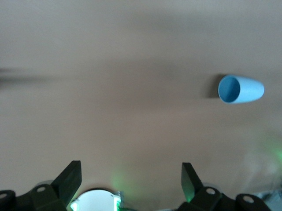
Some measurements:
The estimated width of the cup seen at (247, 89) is 2.9 in.
